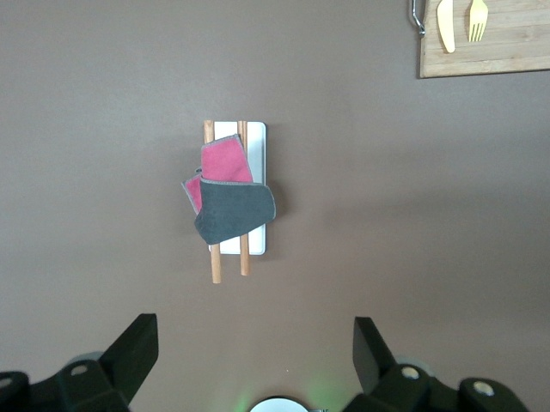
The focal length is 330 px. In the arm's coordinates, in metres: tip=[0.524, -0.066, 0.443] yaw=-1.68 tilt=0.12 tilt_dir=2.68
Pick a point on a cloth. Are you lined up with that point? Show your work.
Cloth: at (228, 196)
Going straight down, the gripper lands at: (282, 195)
Error right in the picture ≈ -0.073 m
Error up in the picture ≈ 0.017 m
Picture right, in the arm's axes = (cos(yaw), sin(yaw)) = (cos(-1.68), sin(-1.68)) = (-0.109, -0.994)
Picture up, in the arm's axes = (-sin(yaw), cos(yaw)) = (0.994, -0.109)
Move = error right × picture right + error up × picture up = -0.073 × (-0.109, -0.994) + 0.017 × (0.994, -0.109) = (0.025, 0.071) m
Target = tip + move = (0.524, -0.066) + (0.025, 0.071) = (0.549, 0.005) m
Length of the move = √(0.025² + 0.071²) = 0.075 m
Lined up (within 0.02 m)? 0.075 ≥ 0.02, so no
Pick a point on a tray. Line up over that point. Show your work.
Tray: at (256, 142)
Going straight down, the gripper lands at: (282, 195)
Error right in the picture ≈ -0.042 m
Error up in the picture ≈ 0.093 m
Picture right, in the arm's axes = (cos(yaw), sin(yaw)) = (cos(-1.68), sin(-1.68)) = (-0.109, -0.994)
Picture up, in the arm's axes = (-sin(yaw), cos(yaw)) = (0.994, -0.109)
Move = error right × picture right + error up × picture up = -0.042 × (-0.109, -0.994) + 0.093 × (0.994, -0.109) = (0.097, 0.032) m
Target = tip + move = (0.524, -0.066) + (0.097, 0.032) = (0.621, -0.034) m
Length of the move = √(0.097² + 0.032²) = 0.102 m
Lined up before the move (within 0.02 m)? 0.102 ≥ 0.02, so no
